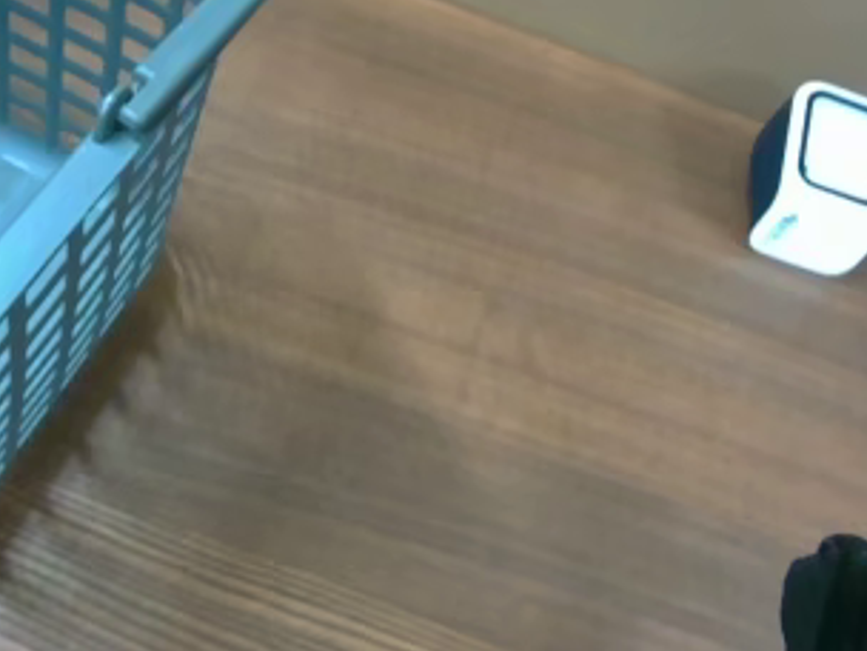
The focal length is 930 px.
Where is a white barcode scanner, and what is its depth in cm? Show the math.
Pixel: (825, 152)
Edge pixels: (811, 270), (831, 83)
Apparent size = √((831 - 811)² + (270 - 83)²) = 188 px
Real size ≈ 14.6 cm
Distance = focal length · real size / apparent size = 930 · 14.6 / 188 = 72.2 cm
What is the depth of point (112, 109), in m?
0.294
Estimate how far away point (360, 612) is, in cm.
50.4
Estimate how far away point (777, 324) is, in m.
0.693
